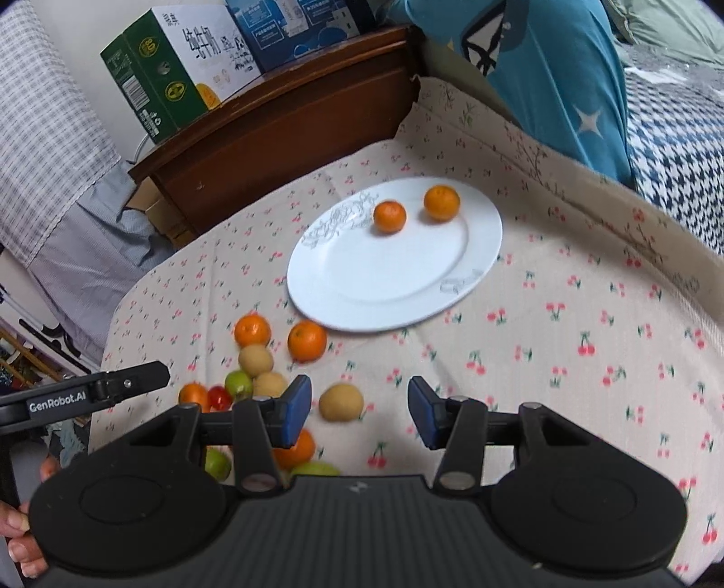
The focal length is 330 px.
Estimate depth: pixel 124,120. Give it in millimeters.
658 mm
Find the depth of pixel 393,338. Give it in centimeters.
24.3 cm
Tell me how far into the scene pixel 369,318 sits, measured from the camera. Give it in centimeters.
25.3 cm
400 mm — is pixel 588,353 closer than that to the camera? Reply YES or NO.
YES
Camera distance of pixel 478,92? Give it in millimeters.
278 mm
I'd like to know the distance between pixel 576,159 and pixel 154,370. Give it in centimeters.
32.8 cm
